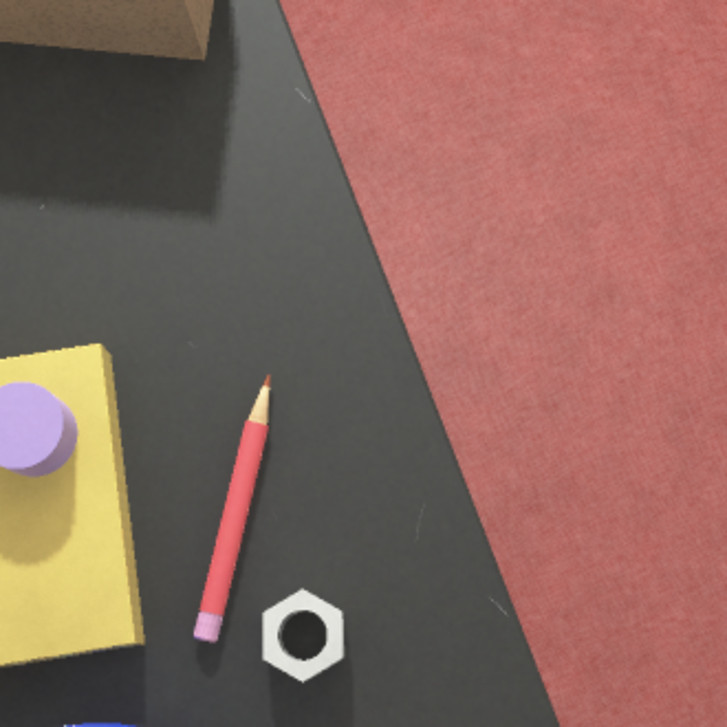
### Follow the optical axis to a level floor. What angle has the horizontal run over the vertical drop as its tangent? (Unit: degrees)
13

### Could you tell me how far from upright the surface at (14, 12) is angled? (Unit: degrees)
0

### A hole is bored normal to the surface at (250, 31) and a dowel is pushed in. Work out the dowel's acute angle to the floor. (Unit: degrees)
90

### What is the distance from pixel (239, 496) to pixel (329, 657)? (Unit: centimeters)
8

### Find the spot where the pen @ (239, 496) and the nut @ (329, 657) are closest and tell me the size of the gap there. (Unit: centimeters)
2

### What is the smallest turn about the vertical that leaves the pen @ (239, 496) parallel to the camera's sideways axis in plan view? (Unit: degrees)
78

